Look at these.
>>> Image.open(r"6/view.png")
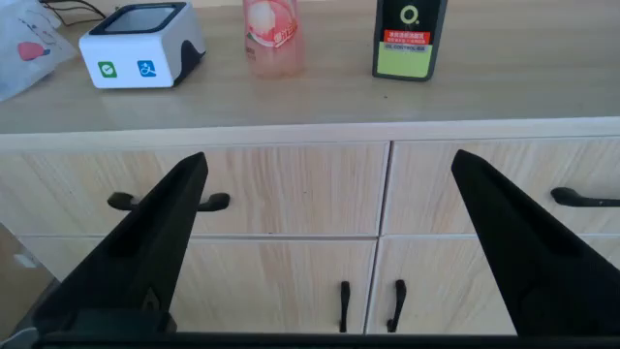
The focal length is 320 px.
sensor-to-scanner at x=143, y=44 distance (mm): 329
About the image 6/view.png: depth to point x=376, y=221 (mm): 385
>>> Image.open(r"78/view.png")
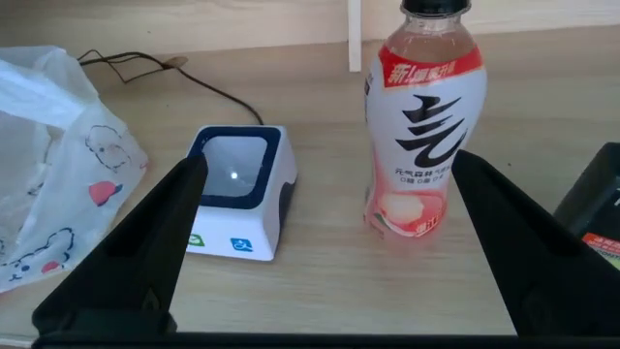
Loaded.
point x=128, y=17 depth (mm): 583
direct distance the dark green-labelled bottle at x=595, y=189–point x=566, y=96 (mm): 267
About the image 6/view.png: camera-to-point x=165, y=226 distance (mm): 84
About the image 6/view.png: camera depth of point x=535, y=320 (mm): 77
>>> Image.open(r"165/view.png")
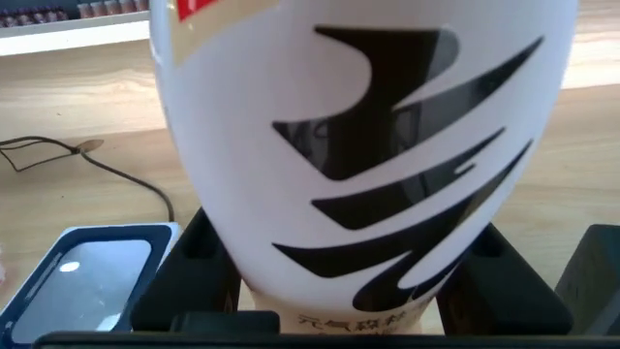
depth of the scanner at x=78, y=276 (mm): 207
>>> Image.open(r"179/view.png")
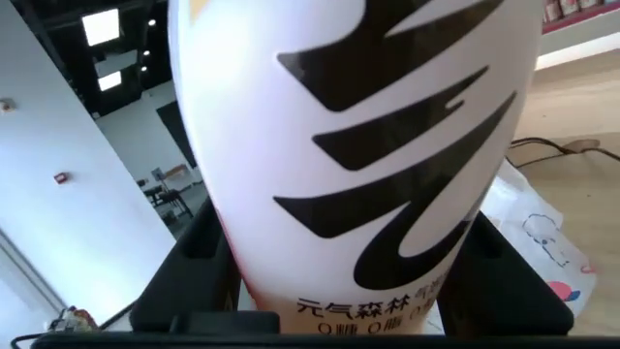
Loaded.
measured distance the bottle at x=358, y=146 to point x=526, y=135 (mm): 698
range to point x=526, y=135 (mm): 610
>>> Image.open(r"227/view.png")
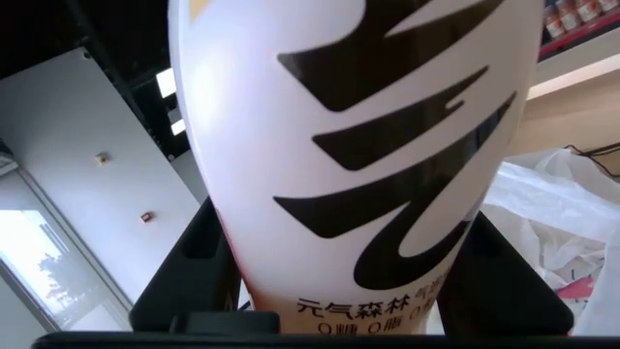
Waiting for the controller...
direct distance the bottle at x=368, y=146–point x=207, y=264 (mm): 53
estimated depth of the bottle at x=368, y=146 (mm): 51
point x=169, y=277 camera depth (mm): 76
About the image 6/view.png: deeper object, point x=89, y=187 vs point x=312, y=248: point x=312, y=248
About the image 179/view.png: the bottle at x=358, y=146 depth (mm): 50
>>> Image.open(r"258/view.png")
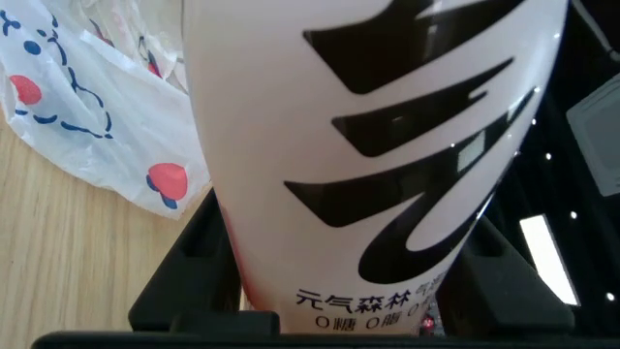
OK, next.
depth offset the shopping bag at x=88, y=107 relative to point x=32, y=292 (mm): 21
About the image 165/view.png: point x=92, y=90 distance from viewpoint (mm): 508
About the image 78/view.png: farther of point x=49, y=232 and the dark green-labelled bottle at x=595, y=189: point x=49, y=232
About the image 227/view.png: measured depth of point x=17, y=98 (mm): 2523
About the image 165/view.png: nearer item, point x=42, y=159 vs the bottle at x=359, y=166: bottle at x=359, y=166
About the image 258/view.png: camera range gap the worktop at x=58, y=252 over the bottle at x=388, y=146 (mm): 102
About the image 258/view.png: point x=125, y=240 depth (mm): 203
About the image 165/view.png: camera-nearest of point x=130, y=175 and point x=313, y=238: point x=313, y=238
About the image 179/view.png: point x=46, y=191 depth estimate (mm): 2613
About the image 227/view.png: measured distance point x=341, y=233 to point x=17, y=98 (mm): 3436
